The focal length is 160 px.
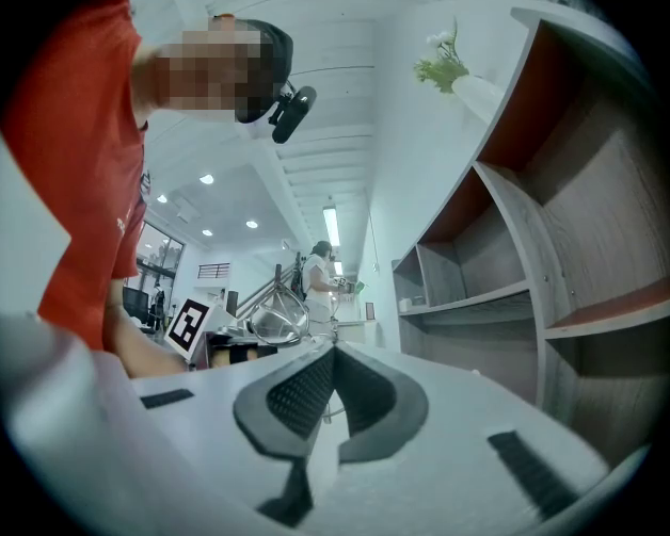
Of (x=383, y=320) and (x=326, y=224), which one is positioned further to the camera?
(x=326, y=224)

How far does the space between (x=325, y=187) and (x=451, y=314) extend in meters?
2.34

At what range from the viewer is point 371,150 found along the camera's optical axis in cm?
150.4

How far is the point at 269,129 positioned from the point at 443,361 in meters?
2.28

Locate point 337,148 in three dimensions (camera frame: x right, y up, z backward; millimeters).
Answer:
(33, 1440, -1671)

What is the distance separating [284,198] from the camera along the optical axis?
2.18m

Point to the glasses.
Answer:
[274,318]

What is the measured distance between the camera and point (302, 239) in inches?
128.82

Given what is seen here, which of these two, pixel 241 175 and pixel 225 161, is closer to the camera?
pixel 225 161

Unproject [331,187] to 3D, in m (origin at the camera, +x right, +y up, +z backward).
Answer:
(-0.056, 1.224, -2.270)

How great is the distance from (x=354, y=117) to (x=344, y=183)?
1.01 meters

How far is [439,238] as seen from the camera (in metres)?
0.44

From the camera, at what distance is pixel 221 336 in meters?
0.13

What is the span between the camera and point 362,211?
2.76 metres

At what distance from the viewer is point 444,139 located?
0.40 meters

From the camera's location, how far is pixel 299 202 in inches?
100.51

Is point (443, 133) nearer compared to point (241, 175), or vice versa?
point (443, 133)

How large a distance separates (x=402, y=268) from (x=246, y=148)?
6.295ft
